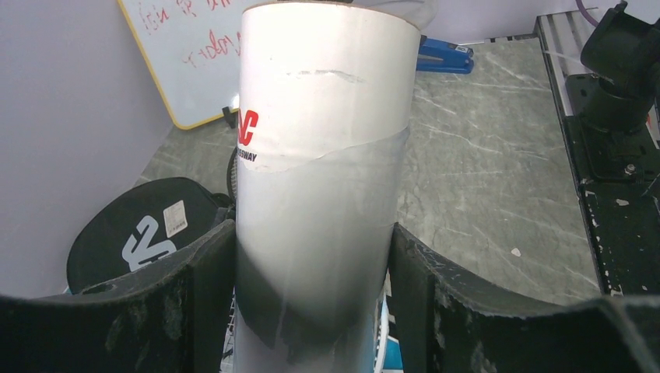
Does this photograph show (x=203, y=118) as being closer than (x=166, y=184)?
No

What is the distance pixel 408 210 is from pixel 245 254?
35.4cm

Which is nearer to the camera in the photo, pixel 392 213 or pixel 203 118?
pixel 392 213

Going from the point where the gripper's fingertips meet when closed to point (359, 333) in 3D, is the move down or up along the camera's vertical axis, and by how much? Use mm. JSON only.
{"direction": "down", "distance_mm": 36}

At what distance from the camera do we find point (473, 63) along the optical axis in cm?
58.9

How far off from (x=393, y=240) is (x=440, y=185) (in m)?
0.352

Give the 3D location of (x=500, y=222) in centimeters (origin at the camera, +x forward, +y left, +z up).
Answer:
(40.4, -20.7, -4.1)

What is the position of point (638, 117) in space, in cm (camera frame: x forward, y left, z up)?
(40.0, -37.2, 8.5)

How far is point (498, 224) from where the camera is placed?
1.321ft

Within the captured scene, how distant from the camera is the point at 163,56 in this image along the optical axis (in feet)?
2.051

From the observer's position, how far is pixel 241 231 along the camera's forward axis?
4.71 inches

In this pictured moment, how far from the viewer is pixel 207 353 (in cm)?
10.3

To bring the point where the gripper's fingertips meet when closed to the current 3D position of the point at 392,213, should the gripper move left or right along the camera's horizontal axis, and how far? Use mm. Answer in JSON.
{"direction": "right", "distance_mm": 29}

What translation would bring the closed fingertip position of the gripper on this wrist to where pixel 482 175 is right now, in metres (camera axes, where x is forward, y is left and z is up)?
(0.301, -0.213, 0.035)

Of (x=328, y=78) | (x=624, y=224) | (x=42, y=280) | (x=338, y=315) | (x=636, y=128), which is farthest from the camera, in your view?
(x=42, y=280)

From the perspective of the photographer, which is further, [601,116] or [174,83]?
[174,83]

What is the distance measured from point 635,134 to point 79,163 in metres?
0.796

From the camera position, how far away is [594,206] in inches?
15.14

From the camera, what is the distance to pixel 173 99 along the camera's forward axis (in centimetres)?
64.6

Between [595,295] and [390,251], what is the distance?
325mm

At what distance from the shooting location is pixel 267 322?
0.390ft

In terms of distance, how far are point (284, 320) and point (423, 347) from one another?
48 millimetres

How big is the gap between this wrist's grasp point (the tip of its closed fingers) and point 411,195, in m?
0.333

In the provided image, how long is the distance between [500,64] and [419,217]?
1.107 ft

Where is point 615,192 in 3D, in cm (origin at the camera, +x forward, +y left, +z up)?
(38.8, -33.4, -0.4)

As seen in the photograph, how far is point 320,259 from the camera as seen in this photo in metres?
0.108

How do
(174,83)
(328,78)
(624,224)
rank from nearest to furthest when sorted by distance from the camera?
(328,78) → (624,224) → (174,83)
